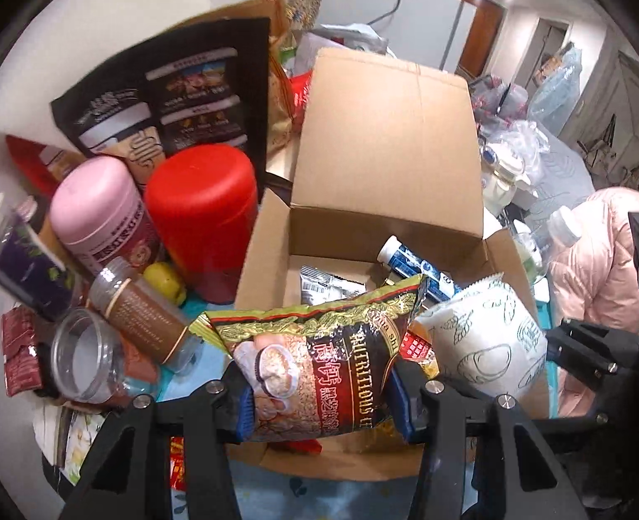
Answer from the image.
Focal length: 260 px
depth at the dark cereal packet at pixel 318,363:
0.077 metres
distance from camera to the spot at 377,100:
0.260 metres
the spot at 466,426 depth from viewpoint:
0.052 metres
